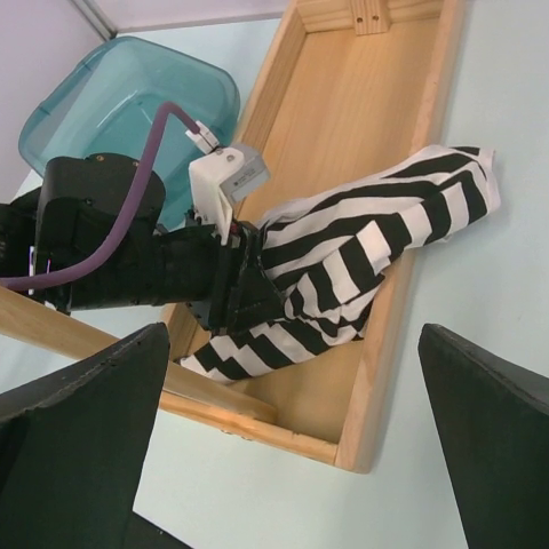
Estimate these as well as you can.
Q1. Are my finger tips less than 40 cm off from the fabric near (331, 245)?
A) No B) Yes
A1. B)

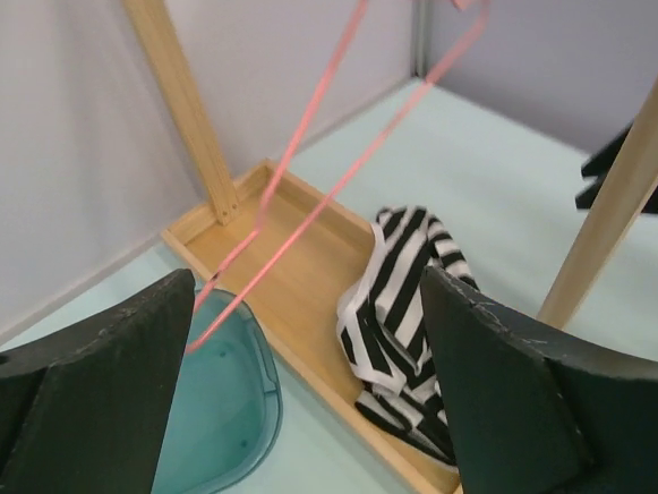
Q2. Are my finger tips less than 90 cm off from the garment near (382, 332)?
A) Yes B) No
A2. A)

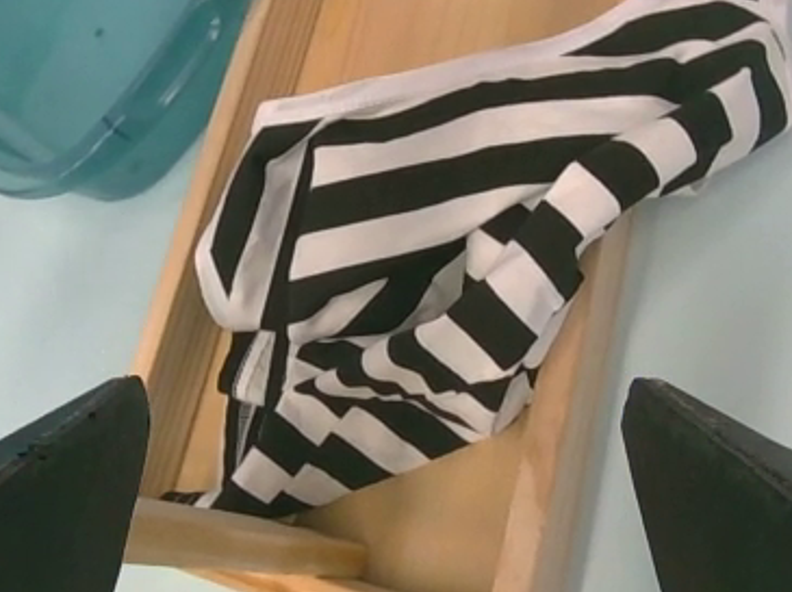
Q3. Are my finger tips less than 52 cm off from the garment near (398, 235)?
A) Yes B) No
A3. A)

